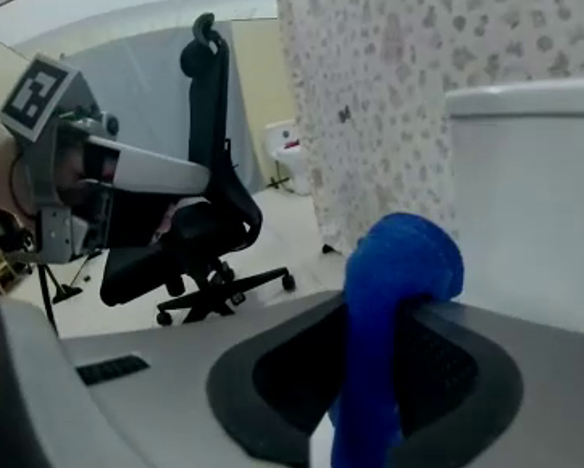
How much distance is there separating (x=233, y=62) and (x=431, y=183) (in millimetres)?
2414

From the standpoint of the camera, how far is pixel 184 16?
7.548ft

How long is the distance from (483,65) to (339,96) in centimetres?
56.4

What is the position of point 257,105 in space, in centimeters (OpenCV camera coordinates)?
(-41.0, -126.8, 231.3)

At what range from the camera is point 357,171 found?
2.858 feet

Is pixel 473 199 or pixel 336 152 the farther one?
pixel 336 152

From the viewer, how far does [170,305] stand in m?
1.15

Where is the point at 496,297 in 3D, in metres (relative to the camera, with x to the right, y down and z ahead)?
(0.251, 0.099, 0.248)

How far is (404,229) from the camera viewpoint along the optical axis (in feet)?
0.30

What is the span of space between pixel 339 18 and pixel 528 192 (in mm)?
793

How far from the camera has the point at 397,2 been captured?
0.37 m

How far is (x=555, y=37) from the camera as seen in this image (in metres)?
0.14

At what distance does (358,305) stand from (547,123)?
206mm

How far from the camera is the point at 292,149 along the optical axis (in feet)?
6.72

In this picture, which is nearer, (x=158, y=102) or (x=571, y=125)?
(x=571, y=125)

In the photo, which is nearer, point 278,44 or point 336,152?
point 336,152

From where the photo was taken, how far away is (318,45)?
76.5 centimetres
